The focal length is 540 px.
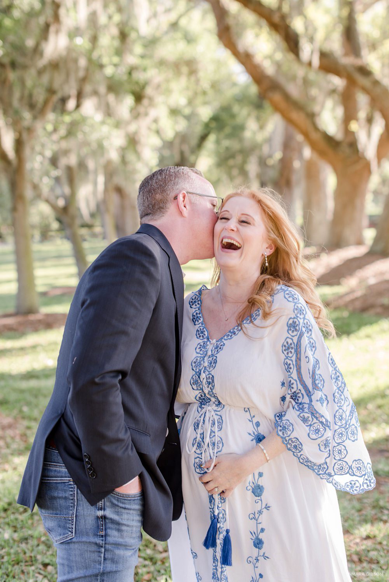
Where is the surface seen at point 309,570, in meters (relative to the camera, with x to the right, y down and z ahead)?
(0.57, 1.39, 2.65)

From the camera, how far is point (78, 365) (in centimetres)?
206

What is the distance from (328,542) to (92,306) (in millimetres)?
1683

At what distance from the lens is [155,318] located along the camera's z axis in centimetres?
231

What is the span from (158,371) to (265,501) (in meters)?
0.90

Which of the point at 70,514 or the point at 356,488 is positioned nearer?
the point at 70,514

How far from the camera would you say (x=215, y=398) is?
277 cm

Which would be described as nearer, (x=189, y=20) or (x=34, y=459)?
(x=34, y=459)

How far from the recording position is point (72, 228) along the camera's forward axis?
17047 mm

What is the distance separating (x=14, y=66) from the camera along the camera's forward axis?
1262cm

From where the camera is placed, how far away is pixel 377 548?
423 centimetres

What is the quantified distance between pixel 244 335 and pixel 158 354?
22.0 inches

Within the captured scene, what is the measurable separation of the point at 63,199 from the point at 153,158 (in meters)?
4.37

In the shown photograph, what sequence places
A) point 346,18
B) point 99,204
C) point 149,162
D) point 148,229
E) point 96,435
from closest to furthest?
1. point 96,435
2. point 148,229
3. point 346,18
4. point 149,162
5. point 99,204

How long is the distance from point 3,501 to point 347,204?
1716 centimetres

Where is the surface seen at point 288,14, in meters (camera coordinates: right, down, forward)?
(2.46, -7.25, 14.01)

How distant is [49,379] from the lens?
9.53 m

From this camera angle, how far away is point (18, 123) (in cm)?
1333

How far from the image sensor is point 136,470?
2.17 m

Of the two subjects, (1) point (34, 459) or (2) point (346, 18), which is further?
(2) point (346, 18)

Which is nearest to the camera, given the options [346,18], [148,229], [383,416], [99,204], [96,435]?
[96,435]

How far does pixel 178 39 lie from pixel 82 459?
62.6 ft

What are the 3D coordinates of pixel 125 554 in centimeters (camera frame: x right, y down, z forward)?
(-29, 111, 225)
